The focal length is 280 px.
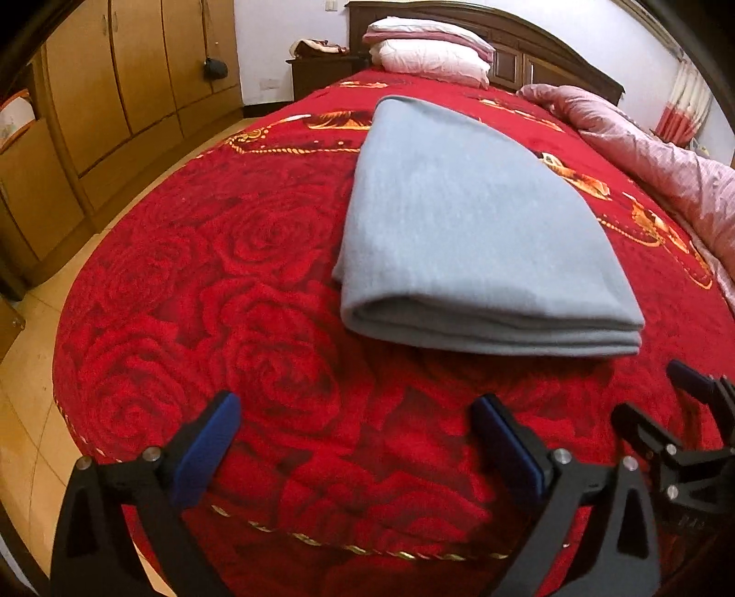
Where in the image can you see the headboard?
(551, 51)

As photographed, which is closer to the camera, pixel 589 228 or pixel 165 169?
pixel 589 228

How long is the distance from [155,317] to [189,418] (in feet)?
0.193

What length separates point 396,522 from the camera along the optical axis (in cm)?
7.4

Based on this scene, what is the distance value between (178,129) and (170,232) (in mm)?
1786

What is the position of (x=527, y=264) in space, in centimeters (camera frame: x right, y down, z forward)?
(7.0, -2.0, 9.8)

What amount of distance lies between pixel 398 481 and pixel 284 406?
0.165ft

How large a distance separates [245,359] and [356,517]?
75 mm

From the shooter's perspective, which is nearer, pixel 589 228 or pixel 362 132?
pixel 589 228

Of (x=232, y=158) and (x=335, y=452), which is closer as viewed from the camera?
(x=335, y=452)

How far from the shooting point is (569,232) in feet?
0.367

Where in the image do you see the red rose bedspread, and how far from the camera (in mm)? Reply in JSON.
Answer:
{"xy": [276, 285], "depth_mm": 127}

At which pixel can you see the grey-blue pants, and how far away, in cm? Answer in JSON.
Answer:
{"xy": [464, 230], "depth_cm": 10.6}

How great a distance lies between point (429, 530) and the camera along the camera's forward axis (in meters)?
0.072

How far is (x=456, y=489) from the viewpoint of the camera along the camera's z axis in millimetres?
80

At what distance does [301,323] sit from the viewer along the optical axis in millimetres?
118

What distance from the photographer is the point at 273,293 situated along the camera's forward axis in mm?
125

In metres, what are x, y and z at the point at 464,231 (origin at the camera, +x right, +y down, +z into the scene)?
(0.045, -0.034, 0.106)

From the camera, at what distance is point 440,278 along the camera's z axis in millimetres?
77

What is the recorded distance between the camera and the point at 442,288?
76 millimetres
